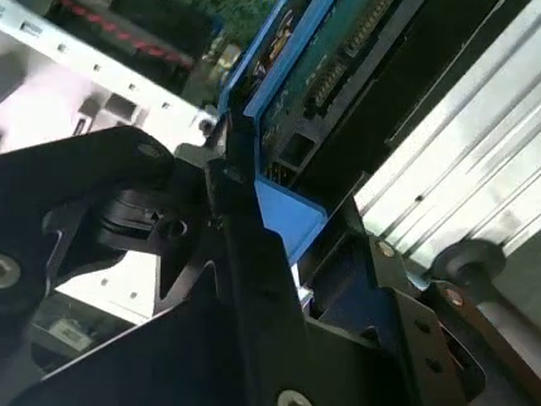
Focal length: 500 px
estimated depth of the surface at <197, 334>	76 mm
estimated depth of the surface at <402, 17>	114 mm
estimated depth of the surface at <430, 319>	98 mm
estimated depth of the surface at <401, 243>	576 mm
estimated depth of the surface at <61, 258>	92 mm
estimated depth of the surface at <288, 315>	78 mm
